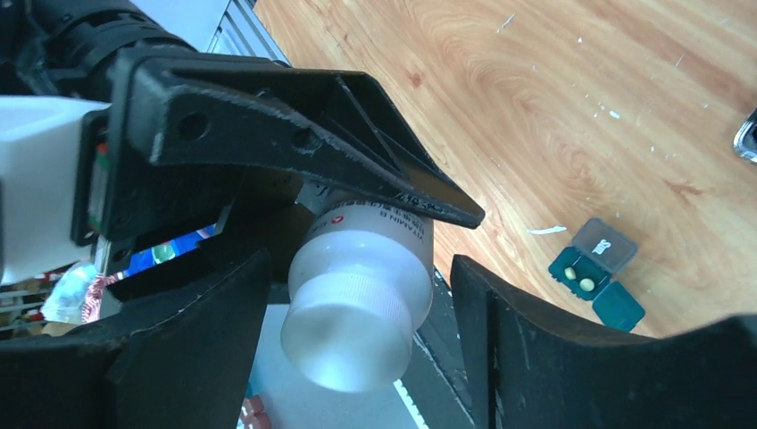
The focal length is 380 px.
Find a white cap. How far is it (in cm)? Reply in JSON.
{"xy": [348, 323], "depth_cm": 10.8}
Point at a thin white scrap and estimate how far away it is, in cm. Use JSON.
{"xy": [558, 228], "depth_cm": 32.8}
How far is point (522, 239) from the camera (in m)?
0.347
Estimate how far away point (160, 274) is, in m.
0.135
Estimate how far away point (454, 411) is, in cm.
38.7
